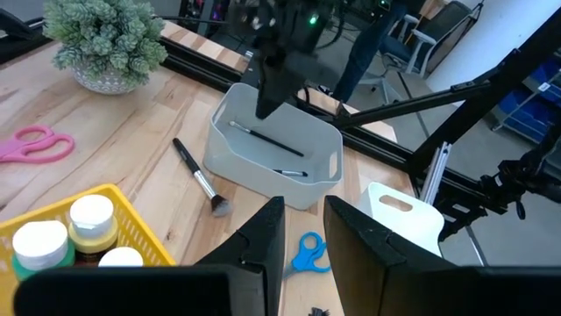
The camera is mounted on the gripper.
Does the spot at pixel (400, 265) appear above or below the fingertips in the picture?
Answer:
below
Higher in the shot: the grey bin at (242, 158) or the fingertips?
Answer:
the grey bin at (242, 158)
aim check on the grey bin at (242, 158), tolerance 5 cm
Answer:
nope
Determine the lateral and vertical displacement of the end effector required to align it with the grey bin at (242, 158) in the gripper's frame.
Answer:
left 6.3 cm; down 6.9 cm
